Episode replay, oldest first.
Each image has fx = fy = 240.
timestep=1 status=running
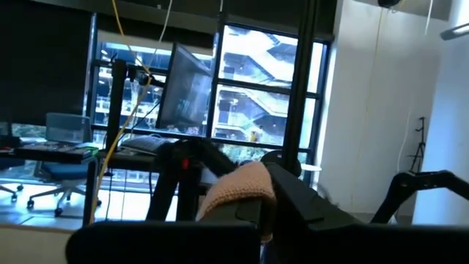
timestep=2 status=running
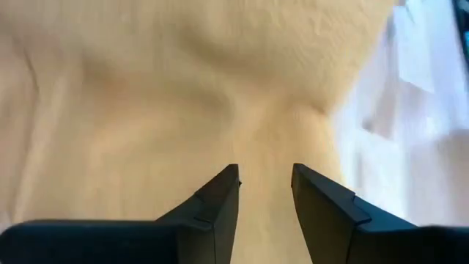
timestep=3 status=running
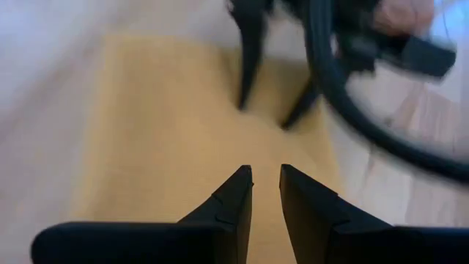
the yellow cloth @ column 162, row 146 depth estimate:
0.19 metres
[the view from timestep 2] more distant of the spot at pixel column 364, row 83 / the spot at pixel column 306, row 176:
The spot at pixel column 364, row 83
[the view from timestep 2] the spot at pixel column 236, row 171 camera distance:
0.10 metres
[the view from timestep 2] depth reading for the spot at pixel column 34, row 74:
0.13 metres
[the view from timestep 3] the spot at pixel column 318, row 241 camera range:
0.06 metres
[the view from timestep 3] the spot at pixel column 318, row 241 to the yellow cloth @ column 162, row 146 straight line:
0.15 metres
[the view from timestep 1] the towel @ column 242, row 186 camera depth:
0.08 metres
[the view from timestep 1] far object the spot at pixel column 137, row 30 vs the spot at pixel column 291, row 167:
The spot at pixel column 137, row 30
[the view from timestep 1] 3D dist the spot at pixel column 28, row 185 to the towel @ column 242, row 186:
3.69 metres
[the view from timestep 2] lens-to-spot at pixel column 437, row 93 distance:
0.23 metres
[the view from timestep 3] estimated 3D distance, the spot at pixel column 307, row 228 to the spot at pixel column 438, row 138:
0.26 metres
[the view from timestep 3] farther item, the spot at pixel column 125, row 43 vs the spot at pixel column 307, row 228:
The spot at pixel column 125, row 43
